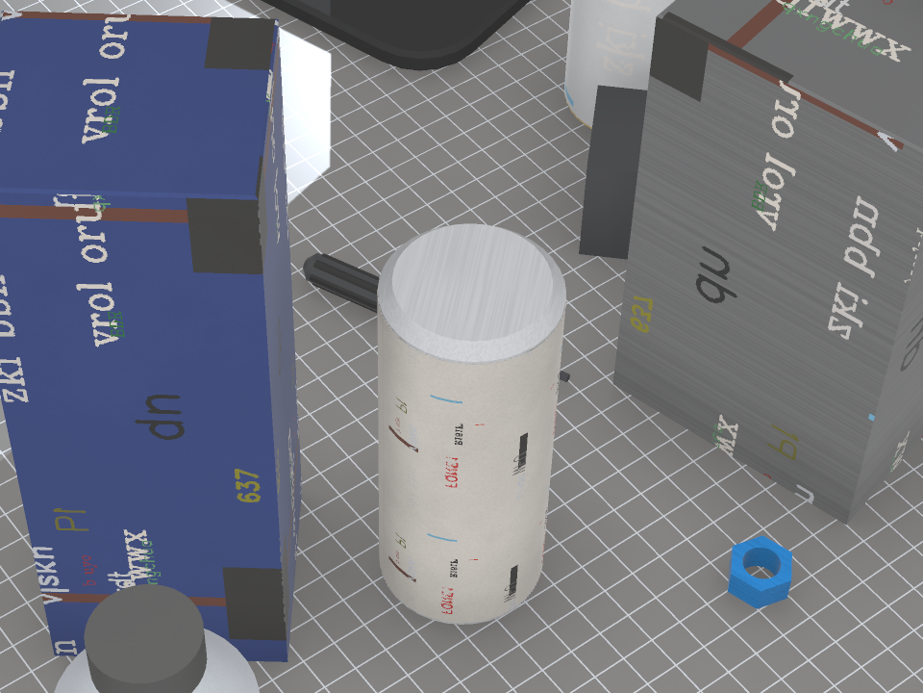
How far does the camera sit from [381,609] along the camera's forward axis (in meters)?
0.692

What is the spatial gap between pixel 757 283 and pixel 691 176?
40 millimetres

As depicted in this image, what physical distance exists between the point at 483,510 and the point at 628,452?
110 millimetres

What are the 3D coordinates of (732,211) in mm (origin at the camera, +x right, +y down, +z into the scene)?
(83, -41, 662)

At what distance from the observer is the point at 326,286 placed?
2.547 ft

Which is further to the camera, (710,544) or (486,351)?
(710,544)

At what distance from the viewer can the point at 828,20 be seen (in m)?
0.632

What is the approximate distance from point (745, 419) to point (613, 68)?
0.529 ft

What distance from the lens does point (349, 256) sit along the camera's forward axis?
31.30 inches

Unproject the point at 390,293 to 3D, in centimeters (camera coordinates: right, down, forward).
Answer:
(-2.0, -1.5, 60.1)

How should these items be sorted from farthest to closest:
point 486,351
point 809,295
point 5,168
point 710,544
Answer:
1. point 710,544
2. point 809,295
3. point 486,351
4. point 5,168

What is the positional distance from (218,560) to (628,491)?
0.156m

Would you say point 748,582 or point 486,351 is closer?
point 486,351

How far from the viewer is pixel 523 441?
24.55 inches

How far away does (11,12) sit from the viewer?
0.569 metres

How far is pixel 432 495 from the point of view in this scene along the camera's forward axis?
0.637 m

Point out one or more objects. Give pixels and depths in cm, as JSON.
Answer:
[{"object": "nut", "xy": [764, 558], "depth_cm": 70.3}]

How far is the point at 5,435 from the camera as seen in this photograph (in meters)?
0.735
